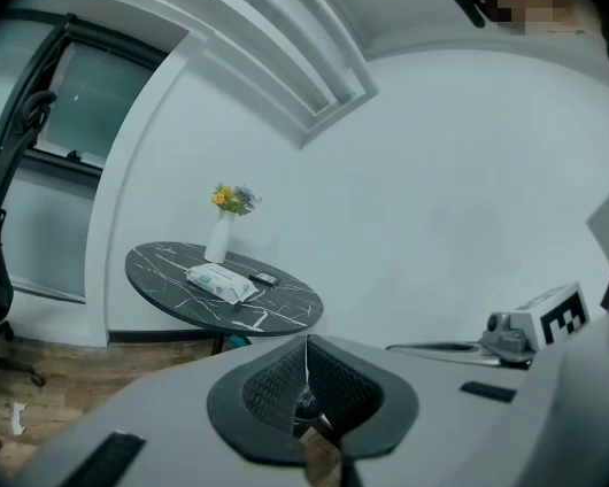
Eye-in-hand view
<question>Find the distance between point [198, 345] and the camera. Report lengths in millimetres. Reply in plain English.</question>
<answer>Around 1010 mm.</answer>
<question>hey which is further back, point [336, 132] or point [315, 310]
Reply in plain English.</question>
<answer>Point [336, 132] is the farther one.</answer>
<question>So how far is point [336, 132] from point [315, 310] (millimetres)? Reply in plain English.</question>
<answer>Looks like 1120 mm.</answer>
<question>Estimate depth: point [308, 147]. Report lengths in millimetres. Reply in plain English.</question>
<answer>I'd estimate 1217 mm.</answer>
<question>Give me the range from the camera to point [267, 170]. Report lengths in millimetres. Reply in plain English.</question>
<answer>The depth is 1134 mm.</answer>
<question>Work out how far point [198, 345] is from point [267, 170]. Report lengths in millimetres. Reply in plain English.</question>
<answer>About 1331 mm apart.</answer>
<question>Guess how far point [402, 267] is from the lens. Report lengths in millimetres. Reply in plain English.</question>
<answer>Roughly 647 mm.</answer>
